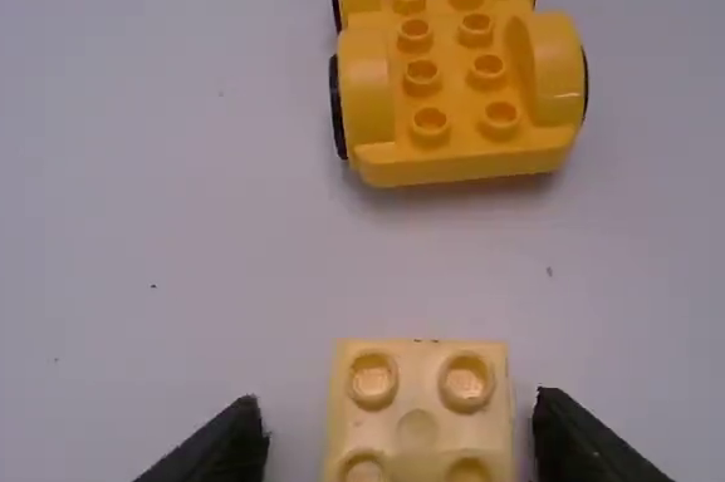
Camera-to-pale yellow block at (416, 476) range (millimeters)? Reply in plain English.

Around 80 mm.

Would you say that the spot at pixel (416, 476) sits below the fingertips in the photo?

Yes.

